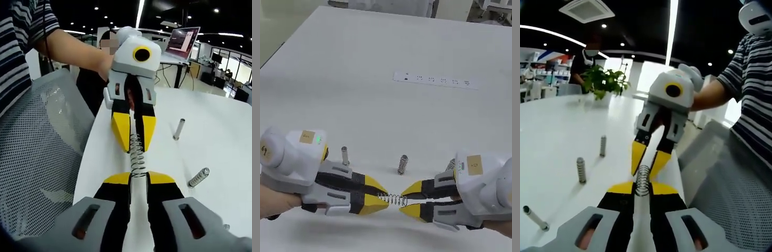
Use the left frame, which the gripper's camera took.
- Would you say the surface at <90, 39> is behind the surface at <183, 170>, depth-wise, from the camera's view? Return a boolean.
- True
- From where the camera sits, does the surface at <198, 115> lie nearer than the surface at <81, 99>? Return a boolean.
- False
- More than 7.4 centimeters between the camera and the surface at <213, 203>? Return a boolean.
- True
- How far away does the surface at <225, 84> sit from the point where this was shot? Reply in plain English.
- The range from the camera to the surface at <225, 84> is 293.8 centimeters.
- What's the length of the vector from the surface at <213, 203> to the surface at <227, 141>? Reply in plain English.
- The surface at <227, 141> lies at a distance from the surface at <213, 203> of about 21.8 centimeters.
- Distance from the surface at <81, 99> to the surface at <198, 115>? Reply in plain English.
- distance from the surface at <198, 115> to the surface at <81, 99> is roughly 39.6 centimeters
